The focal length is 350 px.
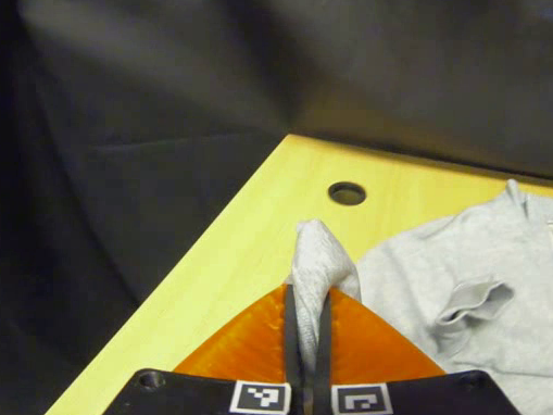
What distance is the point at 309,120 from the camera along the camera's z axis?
0.526 meters

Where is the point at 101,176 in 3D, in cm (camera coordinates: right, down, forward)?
(-33.1, -5.1, 59.7)

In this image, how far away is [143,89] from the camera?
48.6cm

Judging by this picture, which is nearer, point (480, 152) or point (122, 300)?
point (480, 152)

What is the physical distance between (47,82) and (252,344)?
0.582 meters

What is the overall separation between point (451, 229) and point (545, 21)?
33.2 centimetres

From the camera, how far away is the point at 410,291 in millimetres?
318

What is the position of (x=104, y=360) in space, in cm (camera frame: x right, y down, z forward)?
(-16.0, 17.0, 26.8)

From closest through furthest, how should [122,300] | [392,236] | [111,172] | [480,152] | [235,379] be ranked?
1. [235,379]
2. [392,236]
3. [480,152]
4. [111,172]
5. [122,300]

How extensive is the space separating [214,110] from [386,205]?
1.009ft

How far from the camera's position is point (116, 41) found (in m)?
0.425

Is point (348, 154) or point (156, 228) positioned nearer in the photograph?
point (348, 154)

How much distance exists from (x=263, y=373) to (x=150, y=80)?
510 mm

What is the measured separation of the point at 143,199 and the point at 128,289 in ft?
1.238

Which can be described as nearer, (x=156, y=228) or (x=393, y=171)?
(x=393, y=171)

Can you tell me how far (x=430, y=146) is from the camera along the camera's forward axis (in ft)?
1.630

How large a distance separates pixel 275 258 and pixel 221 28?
35.5cm

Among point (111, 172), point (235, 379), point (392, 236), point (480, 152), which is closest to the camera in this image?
point (235, 379)

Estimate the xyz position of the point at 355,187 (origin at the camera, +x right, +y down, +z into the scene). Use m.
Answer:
(0.110, -0.030, 0.475)

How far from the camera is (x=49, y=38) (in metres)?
0.399

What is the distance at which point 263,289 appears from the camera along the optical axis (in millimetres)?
345

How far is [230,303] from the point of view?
0.331m

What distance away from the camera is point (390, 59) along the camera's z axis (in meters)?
0.404
